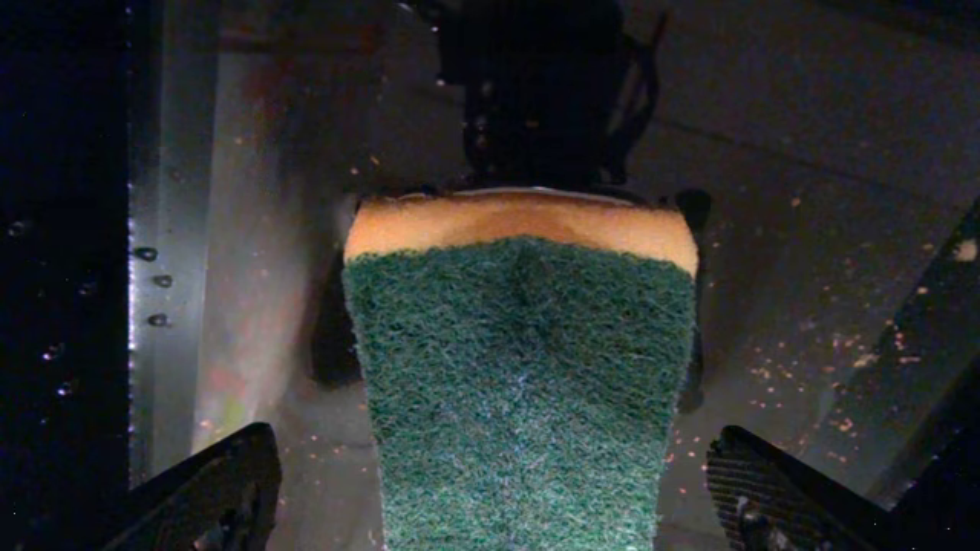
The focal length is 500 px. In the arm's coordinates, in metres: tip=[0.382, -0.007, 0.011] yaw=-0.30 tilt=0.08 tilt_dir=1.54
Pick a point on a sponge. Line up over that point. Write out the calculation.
Sponge: at (521, 400)
Spot straight below the gripper: (495, 451)
Error right in the picture ≈ 0.004 m
Error up in the picture ≈ 0.020 m
Picture right, in the arm's axes = (cos(yaw), sin(yaw)) = (cos(-0.30), sin(-0.30)) = (0.955, -0.296)
Picture up, in the arm's axes = (-sin(yaw), cos(yaw)) = (0.296, 0.955)
Move = error right × picture right + error up × picture up = 0.004 × (0.955, -0.296) + 0.020 × (0.296, 0.955) = (0.010, 0.018) m
New position = tip + move = (0.382, -0.007) + (0.010, 0.018) = (0.392, 0.011) m
Distance to move = √(0.010² + 0.018²) = 0.021 m
Lined up to begin with (within 0.02 m)? 0.021 ≥ 0.02, so no
